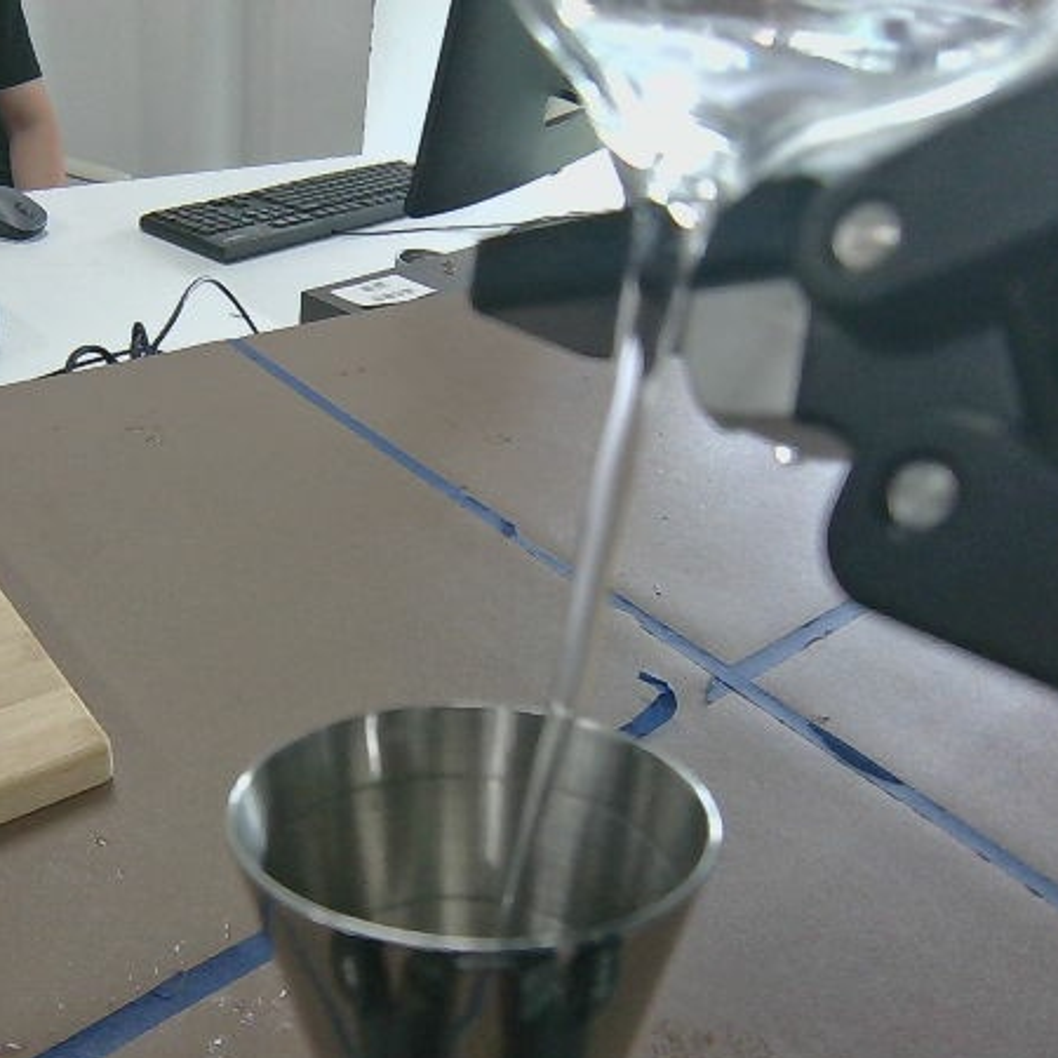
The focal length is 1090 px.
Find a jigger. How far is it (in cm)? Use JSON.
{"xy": [372, 828], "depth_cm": 14.7}
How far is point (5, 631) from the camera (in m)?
0.415
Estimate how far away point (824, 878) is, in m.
0.368
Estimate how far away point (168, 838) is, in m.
0.360
